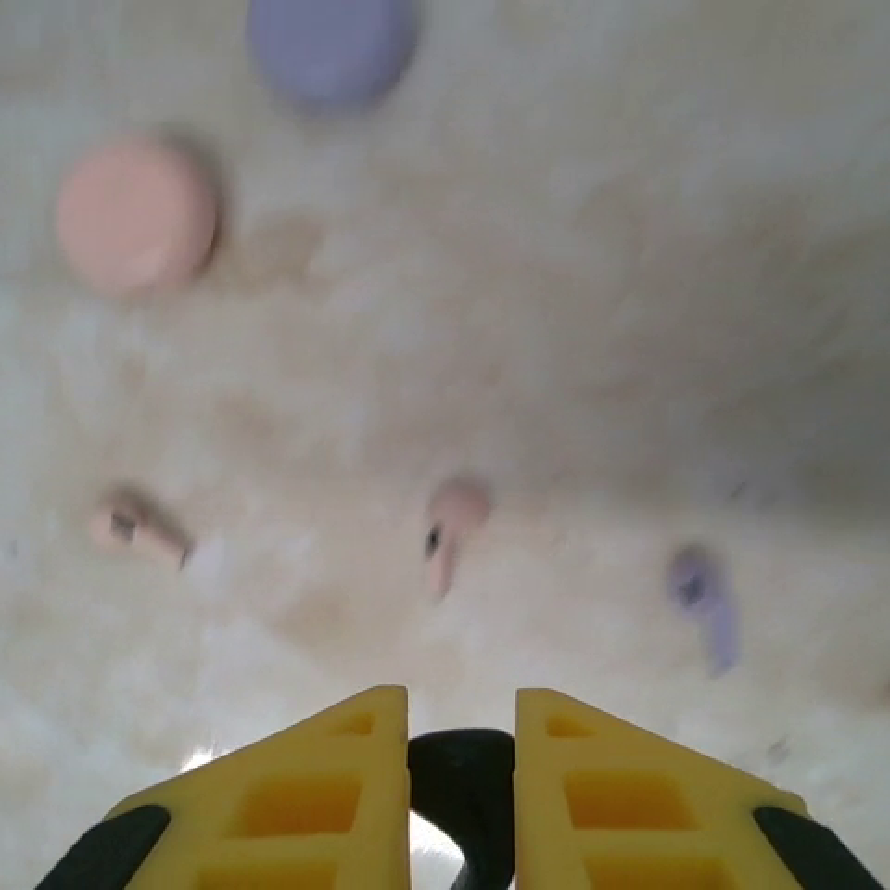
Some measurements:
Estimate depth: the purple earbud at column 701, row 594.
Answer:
202 millimeters
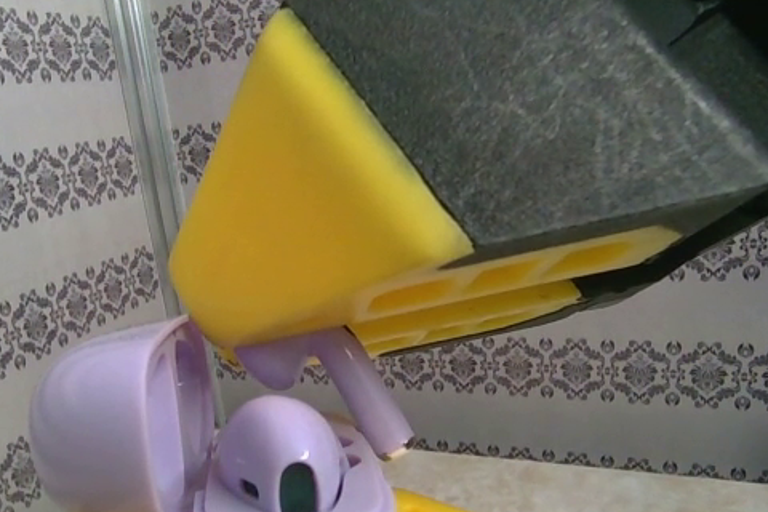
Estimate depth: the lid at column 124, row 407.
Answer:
59 millimeters
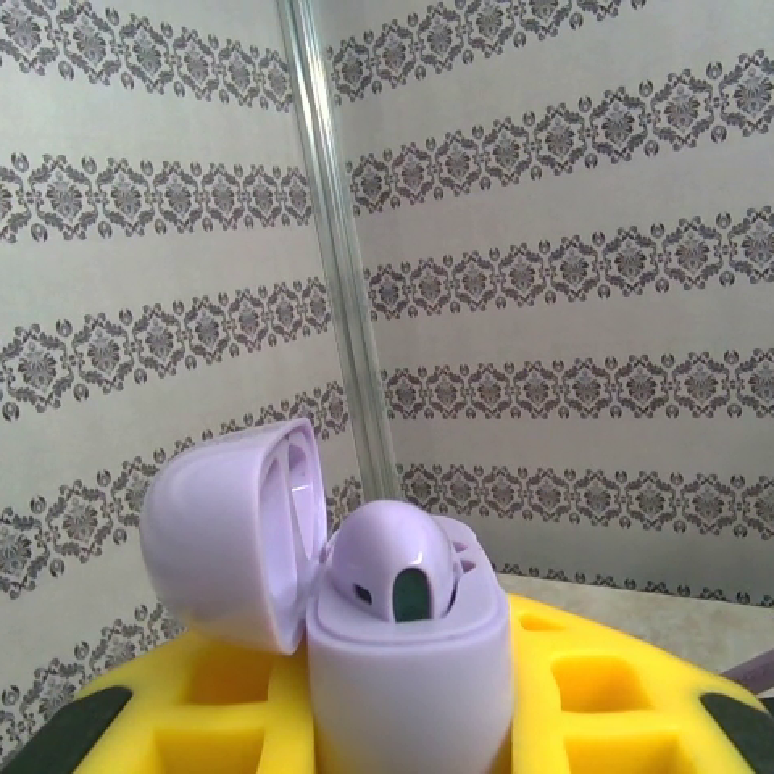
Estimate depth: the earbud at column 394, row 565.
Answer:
58 millimeters
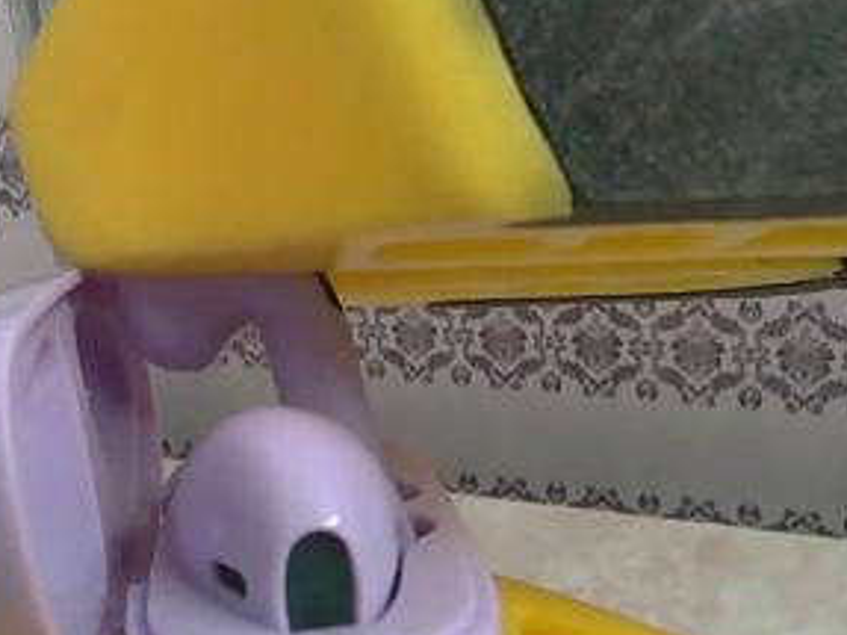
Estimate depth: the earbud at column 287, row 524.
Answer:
58 millimeters
